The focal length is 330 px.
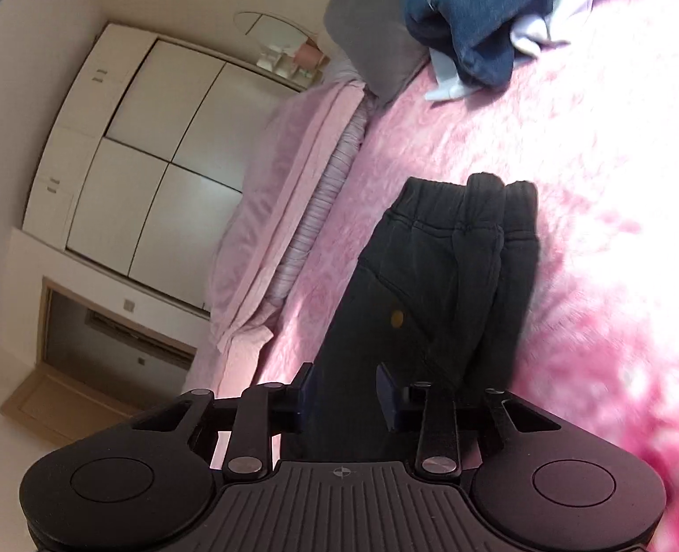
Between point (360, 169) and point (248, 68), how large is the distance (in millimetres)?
1813

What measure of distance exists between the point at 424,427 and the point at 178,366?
12.458ft

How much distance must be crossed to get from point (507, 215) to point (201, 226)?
2.178m

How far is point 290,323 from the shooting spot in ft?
2.386

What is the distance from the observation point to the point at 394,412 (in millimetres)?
93

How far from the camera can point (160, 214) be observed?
1.987 metres

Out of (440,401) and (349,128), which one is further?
(349,128)

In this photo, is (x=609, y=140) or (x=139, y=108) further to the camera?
(x=139, y=108)

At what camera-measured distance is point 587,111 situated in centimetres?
17.2

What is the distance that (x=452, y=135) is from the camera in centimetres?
38.4

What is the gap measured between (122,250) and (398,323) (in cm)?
234.0

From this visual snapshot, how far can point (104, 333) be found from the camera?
117.06 inches

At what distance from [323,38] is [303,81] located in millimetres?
650

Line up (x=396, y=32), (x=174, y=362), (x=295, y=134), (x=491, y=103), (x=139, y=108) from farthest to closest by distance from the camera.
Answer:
(x=174, y=362), (x=139, y=108), (x=295, y=134), (x=396, y=32), (x=491, y=103)

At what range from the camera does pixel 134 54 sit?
1613mm

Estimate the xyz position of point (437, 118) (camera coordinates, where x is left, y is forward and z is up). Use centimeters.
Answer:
(-14.8, 44.8, 24.1)

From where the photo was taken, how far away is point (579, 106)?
181mm

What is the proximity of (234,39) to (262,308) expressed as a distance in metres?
1.816

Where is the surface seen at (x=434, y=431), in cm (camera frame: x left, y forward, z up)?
(-2.2, 6.8, -3.6)

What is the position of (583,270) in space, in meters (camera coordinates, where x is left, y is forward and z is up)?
(-0.137, 0.149, 0.005)

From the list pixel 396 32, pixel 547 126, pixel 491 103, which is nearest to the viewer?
pixel 547 126

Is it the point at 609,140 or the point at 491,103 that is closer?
the point at 609,140

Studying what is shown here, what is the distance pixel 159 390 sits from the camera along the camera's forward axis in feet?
10.599
